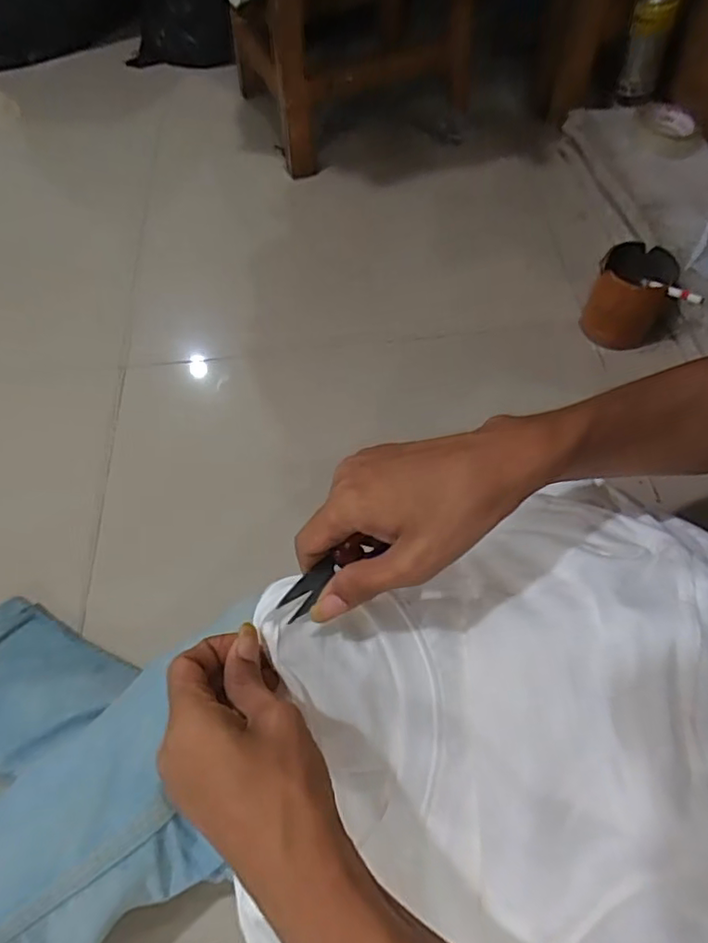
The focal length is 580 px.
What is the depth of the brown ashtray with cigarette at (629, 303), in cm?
68.8
